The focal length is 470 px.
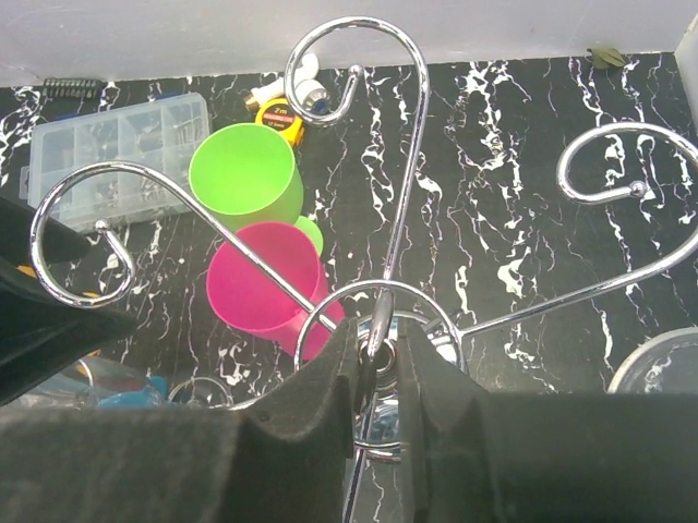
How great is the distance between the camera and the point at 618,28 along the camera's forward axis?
0.543m

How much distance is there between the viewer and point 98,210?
541 millimetres

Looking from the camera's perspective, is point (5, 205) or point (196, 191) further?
point (196, 191)

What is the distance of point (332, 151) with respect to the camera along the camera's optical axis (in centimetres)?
57.0

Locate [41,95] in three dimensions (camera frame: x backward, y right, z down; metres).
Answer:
(-0.650, -0.401, -0.218)

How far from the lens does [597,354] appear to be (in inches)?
17.85

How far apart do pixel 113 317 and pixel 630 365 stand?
42.9 cm

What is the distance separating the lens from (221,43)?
1.926 feet

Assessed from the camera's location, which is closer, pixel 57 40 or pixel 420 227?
pixel 420 227

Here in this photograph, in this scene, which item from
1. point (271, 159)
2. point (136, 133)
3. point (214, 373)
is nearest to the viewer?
point (271, 159)

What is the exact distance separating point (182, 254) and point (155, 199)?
0.215 ft

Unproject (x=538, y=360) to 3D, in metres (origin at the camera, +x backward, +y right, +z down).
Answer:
(-0.459, 0.190, 0.099)

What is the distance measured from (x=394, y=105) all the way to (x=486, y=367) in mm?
333

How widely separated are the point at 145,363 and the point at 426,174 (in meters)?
0.368

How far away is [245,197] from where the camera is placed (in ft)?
1.404

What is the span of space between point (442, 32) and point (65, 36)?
0.445 m

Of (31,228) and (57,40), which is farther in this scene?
(57,40)

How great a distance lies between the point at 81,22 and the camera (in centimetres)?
56.4

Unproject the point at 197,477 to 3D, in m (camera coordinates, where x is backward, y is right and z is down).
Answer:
(-0.037, -0.012, 0.017)

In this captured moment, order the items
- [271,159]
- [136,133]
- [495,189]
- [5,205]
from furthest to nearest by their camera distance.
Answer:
[136,133], [495,189], [271,159], [5,205]

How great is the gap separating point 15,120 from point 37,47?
102 millimetres

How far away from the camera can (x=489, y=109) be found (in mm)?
565

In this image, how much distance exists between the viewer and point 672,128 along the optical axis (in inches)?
20.78
